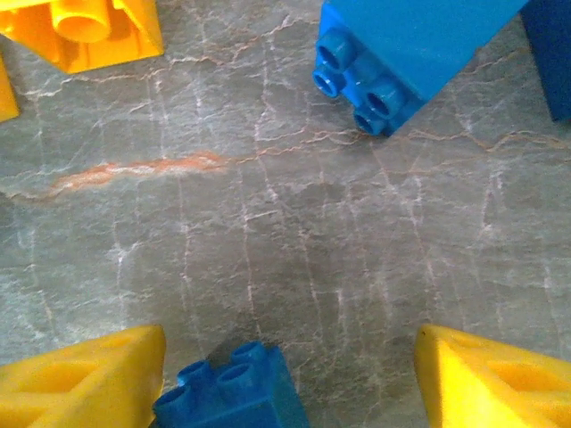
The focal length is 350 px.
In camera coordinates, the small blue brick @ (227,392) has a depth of 7.9 cm.
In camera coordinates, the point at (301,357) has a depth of 10.2 cm.
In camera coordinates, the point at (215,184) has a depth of 10.5 cm.
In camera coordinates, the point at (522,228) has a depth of 10.2 cm.
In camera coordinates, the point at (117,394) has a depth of 6.9 cm.
